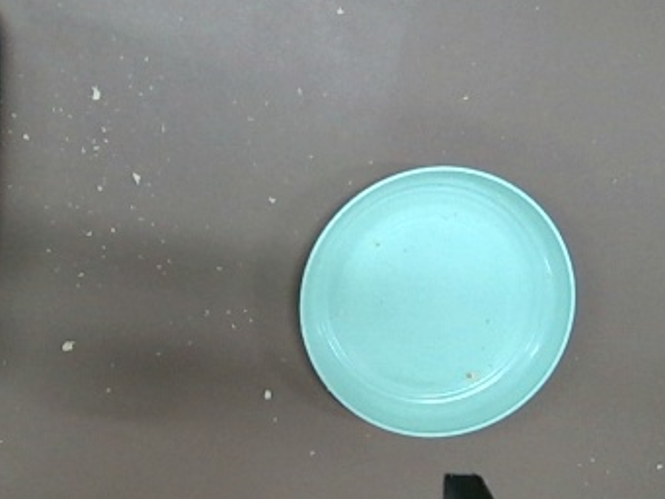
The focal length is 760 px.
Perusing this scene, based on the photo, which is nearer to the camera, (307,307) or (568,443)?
(307,307)

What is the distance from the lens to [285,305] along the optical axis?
560 millimetres

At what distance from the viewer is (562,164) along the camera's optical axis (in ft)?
1.857

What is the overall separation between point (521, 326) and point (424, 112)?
0.175 meters

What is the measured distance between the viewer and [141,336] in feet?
1.809

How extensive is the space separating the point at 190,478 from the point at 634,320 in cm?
35.8

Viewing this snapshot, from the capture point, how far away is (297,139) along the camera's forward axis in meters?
0.539

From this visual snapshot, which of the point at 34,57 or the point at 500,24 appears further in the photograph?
the point at 500,24

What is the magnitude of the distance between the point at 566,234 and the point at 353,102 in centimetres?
18.7

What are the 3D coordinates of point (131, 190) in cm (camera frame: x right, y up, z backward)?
(-14.4, 4.3, -53.1)

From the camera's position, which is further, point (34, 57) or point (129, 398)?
point (129, 398)

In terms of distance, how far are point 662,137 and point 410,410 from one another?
27.4 centimetres

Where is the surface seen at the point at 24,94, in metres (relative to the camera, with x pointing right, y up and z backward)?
(-0.217, 0.109, -0.509)

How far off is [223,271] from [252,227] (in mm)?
39

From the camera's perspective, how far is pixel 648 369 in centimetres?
60.4

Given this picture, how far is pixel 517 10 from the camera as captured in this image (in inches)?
21.31

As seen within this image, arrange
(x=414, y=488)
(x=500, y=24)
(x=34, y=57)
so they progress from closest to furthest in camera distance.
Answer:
(x=34, y=57) → (x=500, y=24) → (x=414, y=488)

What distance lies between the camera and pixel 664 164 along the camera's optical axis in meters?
0.575

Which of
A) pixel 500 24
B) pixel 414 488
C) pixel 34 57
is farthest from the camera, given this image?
pixel 414 488

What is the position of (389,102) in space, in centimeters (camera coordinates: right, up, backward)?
(4.0, 10.6, -54.2)

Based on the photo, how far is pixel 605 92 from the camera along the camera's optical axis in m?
0.560

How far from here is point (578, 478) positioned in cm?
61.5

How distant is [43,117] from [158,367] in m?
0.200
